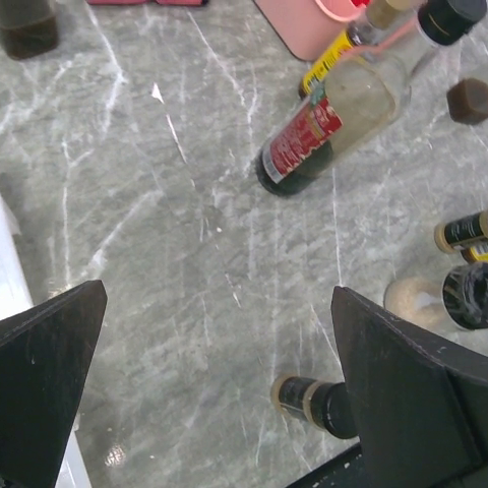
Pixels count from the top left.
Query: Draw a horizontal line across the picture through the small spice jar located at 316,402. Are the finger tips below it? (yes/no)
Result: no
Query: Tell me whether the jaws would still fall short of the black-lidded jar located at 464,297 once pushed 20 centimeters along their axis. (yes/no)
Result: no
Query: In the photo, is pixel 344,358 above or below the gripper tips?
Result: below
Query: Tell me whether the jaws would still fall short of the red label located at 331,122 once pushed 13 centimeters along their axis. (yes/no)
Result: yes
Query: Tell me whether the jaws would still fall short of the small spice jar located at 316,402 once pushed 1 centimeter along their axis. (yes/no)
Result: yes
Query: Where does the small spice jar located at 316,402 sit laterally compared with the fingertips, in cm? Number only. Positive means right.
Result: +7.0
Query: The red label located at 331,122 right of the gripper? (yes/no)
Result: yes
